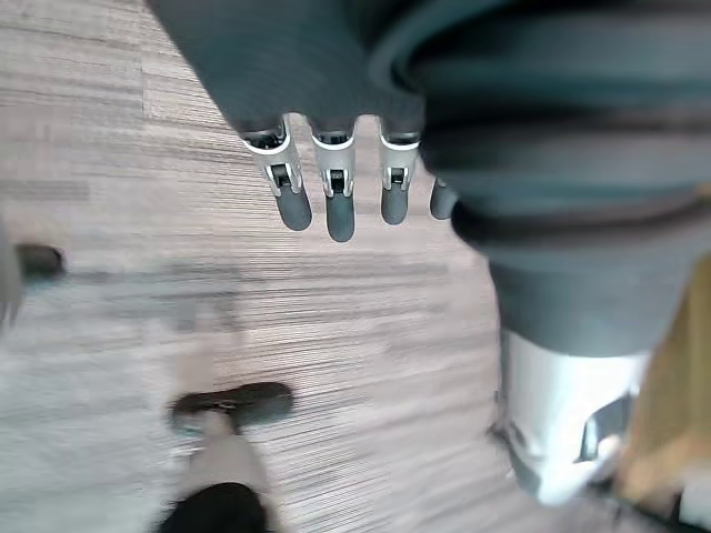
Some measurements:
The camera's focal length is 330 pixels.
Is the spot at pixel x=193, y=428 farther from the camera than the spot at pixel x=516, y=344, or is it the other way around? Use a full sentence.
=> Between the spot at pixel x=193, y=428 and the spot at pixel x=516, y=344, the more distant from the lens is the spot at pixel x=193, y=428.
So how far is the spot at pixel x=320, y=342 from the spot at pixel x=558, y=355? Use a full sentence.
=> As the crow flies, the spot at pixel x=320, y=342 to the spot at pixel x=558, y=355 is 55.8 cm.
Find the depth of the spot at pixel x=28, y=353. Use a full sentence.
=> From where the picture was taken, the spot at pixel x=28, y=353 is about 43.5 cm away.
